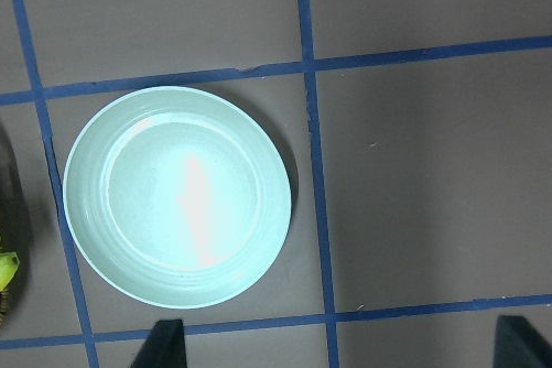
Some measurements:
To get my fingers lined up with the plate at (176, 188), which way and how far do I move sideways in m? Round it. Left 0.13 m.
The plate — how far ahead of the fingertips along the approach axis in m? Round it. 0.31 m.
